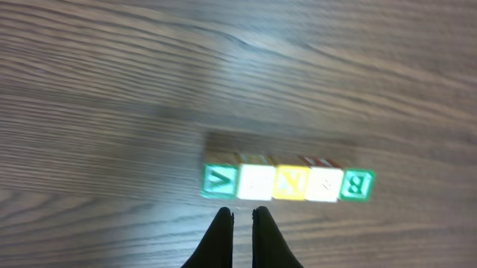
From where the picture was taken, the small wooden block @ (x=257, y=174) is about 8 inches away.
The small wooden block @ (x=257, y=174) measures 1 inch across.
